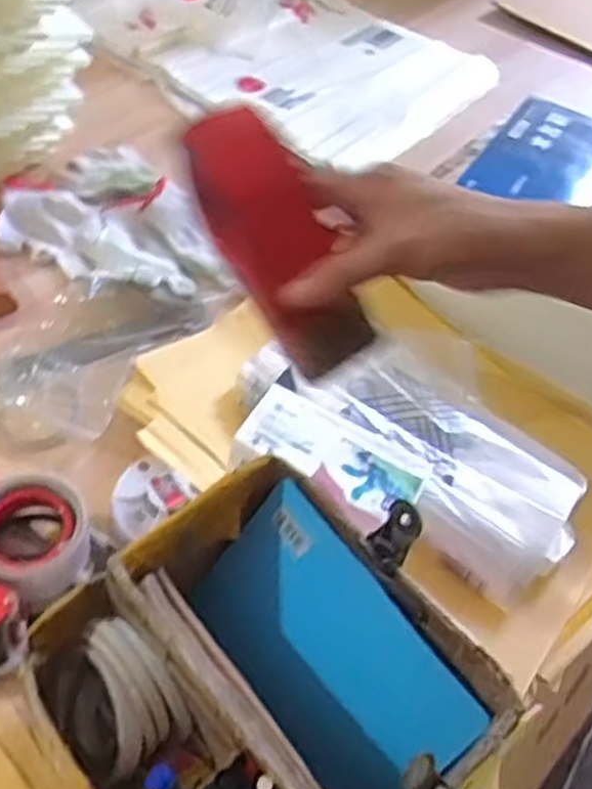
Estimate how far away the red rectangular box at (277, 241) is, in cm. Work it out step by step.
Edge pixels: (215, 110), (335, 368)
Real span ≈ 16.4 cm
Span in the image = √((335 - 215)² + (368 - 110)²) = 285 px
Focal length ≈ 790 px
Distance = focal length · real span / span in the image = 790 · 16.4 / 285 = 45.5 cm
